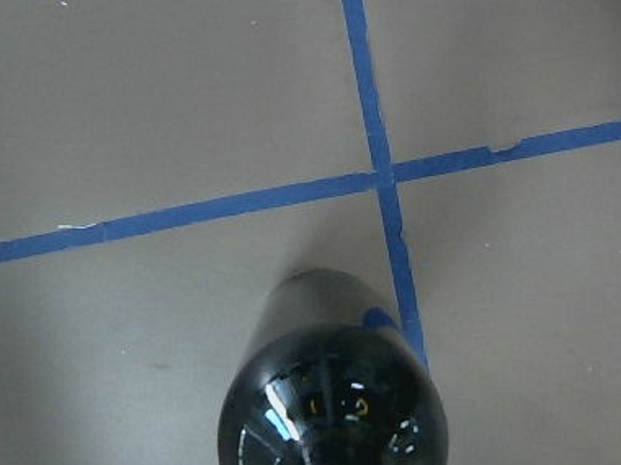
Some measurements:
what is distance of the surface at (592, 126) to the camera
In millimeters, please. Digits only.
372

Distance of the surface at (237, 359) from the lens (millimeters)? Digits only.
389

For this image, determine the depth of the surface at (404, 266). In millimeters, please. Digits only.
382

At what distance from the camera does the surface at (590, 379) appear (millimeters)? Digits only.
386

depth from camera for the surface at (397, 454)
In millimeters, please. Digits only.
218

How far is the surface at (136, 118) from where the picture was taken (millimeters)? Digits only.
376

